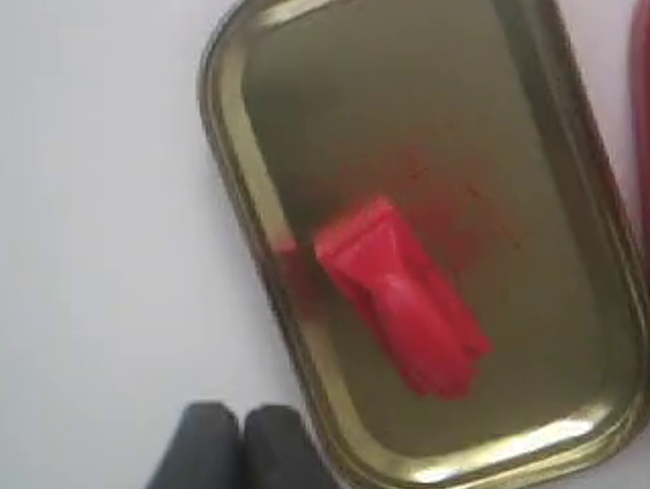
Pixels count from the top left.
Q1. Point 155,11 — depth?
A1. 25.7 centimetres

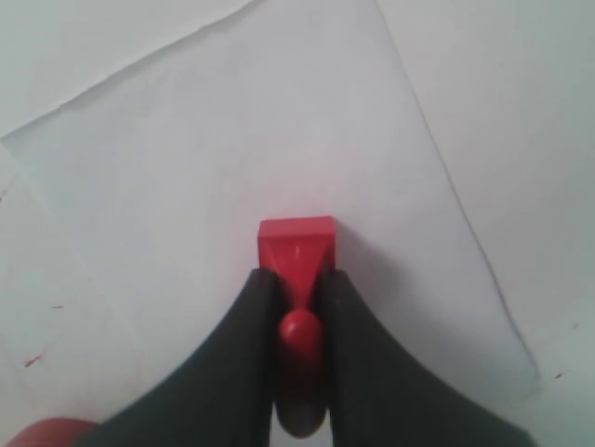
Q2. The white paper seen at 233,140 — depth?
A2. 11.6 centimetres

